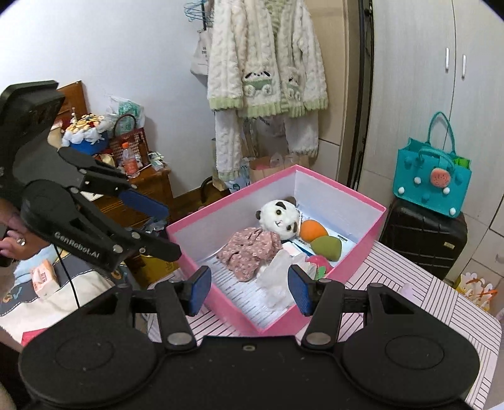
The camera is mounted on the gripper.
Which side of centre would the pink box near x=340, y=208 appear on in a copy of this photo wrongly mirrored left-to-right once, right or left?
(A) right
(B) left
B
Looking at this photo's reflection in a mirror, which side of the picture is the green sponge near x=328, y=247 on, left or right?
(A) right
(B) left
B
